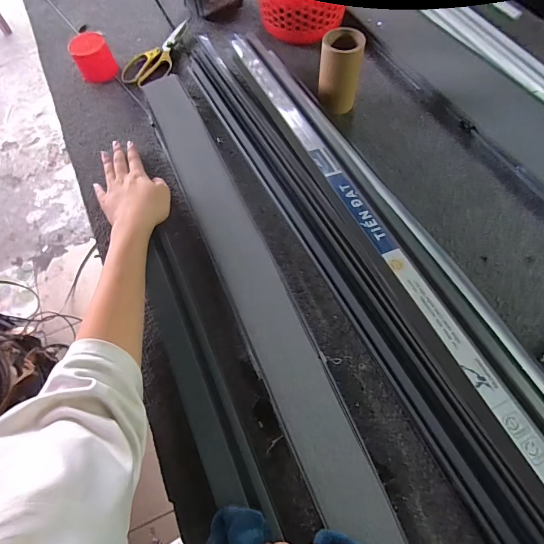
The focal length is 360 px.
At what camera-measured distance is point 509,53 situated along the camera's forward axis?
60.7cm

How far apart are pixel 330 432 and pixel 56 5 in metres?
0.942

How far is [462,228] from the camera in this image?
478 millimetres

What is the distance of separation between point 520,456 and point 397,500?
117 millimetres

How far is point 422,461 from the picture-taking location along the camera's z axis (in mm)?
358

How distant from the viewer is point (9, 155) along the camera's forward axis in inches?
75.57

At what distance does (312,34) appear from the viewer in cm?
62.5

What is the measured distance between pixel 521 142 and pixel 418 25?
0.286 metres

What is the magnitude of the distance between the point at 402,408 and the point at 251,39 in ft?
1.849

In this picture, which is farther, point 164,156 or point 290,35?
point 290,35

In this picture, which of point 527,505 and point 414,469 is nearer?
point 527,505

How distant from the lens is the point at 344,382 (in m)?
0.394

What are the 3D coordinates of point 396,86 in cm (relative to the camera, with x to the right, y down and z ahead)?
(20.6, -30.6, 59.3)

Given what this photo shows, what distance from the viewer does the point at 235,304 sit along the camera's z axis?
0.418 metres

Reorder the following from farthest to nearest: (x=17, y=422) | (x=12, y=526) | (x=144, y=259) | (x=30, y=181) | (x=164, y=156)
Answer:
(x=30, y=181)
(x=164, y=156)
(x=144, y=259)
(x=17, y=422)
(x=12, y=526)

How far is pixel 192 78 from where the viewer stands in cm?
60.5

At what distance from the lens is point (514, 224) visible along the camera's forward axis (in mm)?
476

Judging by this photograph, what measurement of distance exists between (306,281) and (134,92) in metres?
0.452

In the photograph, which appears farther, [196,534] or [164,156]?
[164,156]

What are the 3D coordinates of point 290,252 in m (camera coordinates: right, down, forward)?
(0.023, -0.025, 0.464)

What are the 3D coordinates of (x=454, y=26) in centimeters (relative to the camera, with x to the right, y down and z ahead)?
(32.4, -43.6, 63.9)

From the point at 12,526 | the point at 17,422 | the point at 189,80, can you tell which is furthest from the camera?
the point at 189,80
